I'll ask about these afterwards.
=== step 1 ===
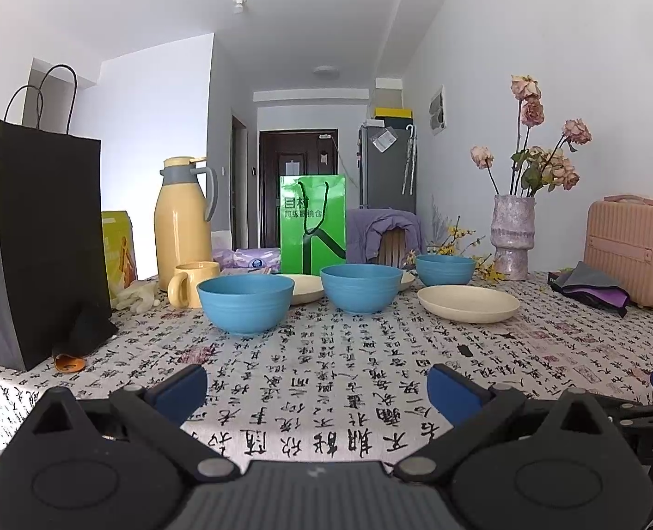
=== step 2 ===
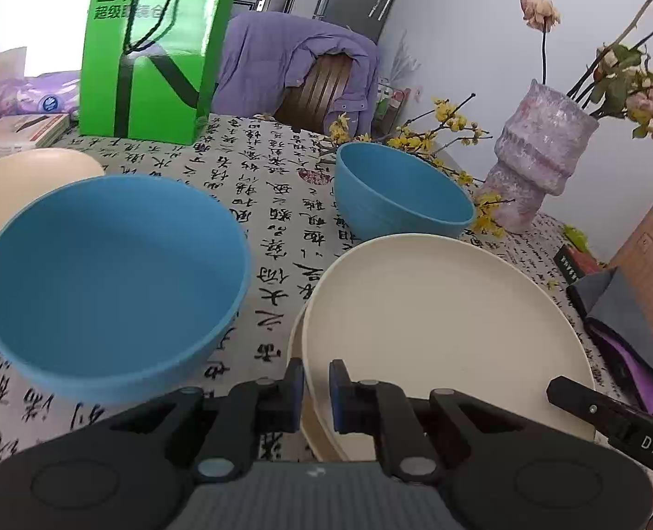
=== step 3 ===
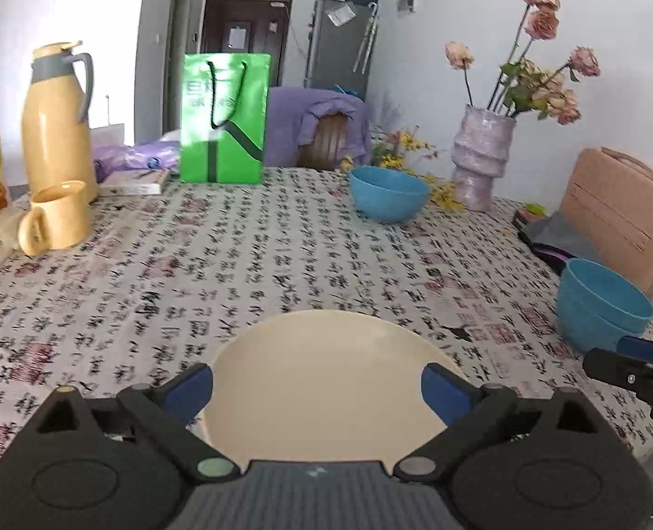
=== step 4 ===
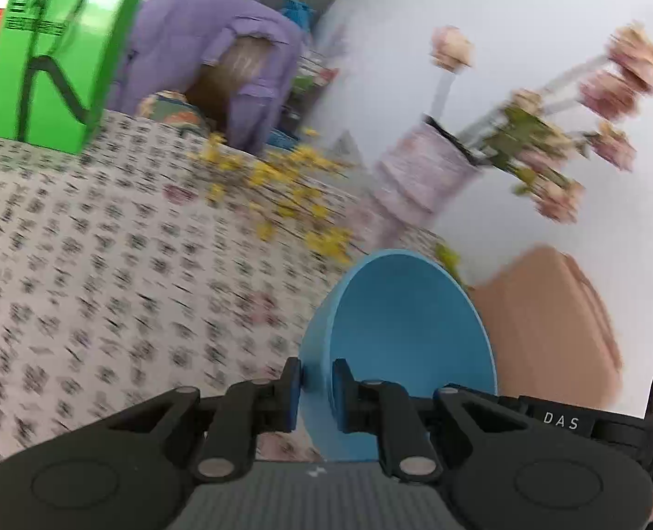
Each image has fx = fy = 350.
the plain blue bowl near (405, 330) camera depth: 8.7 in
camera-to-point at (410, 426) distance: 2.9 in
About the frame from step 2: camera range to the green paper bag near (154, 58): 12.5 in
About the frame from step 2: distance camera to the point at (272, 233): 12.2 in
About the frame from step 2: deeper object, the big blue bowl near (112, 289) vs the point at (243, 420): The big blue bowl near (112, 289)
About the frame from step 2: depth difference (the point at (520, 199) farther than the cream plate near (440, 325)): 10.0 in
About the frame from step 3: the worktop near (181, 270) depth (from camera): 15.6 in
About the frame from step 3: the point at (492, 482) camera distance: 1.9 in
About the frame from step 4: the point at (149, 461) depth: 2.1 in
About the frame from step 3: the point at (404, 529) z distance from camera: 1.6 in
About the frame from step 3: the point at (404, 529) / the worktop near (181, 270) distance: 15.8 in
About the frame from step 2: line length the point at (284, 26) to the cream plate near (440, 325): 39.8 in
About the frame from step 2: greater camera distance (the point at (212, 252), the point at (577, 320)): The point at (577, 320)
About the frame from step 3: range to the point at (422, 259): 19.8 in
